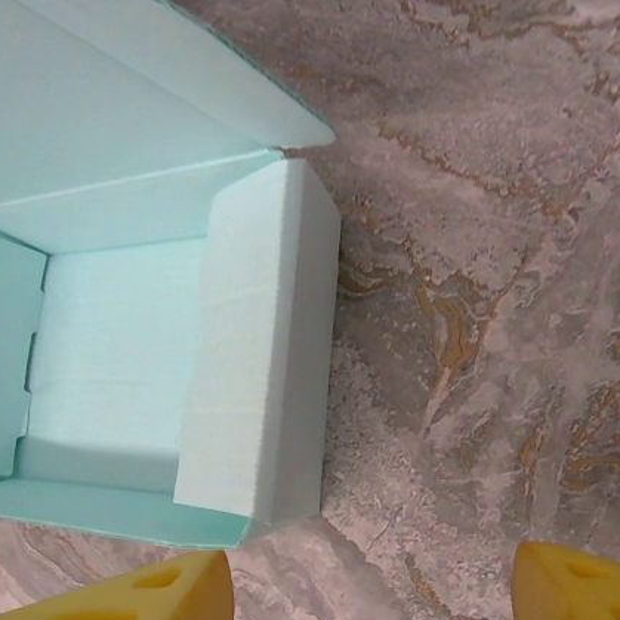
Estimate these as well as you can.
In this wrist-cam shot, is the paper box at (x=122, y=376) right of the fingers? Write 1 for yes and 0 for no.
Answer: 0
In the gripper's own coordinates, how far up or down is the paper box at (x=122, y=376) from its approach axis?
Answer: Down: 3.2 cm.
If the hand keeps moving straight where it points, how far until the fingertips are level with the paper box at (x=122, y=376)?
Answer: Approximately 13.2 cm.
